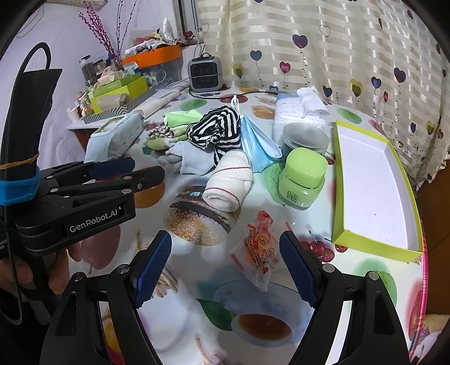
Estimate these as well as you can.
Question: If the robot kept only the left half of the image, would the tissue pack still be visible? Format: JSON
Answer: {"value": "no"}

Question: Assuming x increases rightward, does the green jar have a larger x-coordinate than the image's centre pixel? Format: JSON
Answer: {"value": "yes"}

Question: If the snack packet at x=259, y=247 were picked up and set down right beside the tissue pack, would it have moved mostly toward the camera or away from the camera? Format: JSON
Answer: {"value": "away from the camera"}

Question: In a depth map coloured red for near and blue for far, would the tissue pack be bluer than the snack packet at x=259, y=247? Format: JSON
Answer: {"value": "yes"}

